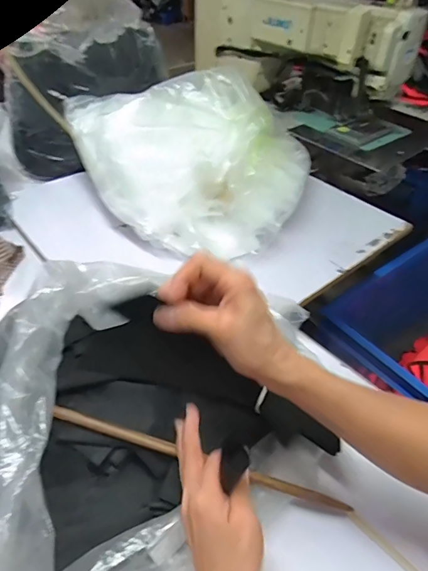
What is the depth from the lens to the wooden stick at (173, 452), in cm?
42.7
